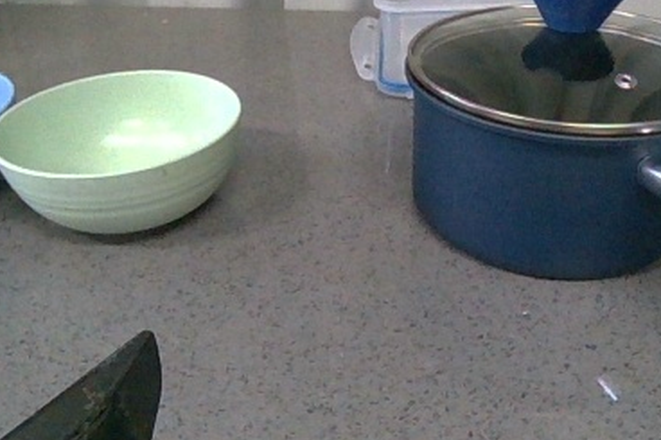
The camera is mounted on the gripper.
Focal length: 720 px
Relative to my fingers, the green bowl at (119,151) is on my left.
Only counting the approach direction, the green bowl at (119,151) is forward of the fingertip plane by 0.327 metres.
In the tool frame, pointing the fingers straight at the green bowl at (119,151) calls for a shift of 0.175 metres left and 0.134 metres down.
